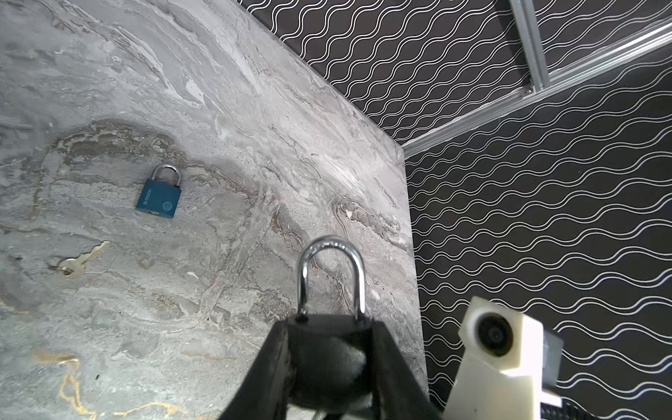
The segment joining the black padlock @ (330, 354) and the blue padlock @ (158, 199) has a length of 11.3 in.
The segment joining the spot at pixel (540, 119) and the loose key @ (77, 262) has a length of 36.1 in.
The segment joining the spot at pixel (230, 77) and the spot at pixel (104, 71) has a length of 6.6 in.
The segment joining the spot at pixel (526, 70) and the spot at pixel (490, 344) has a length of 28.9 in.
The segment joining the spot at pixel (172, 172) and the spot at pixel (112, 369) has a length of 7.8 in.
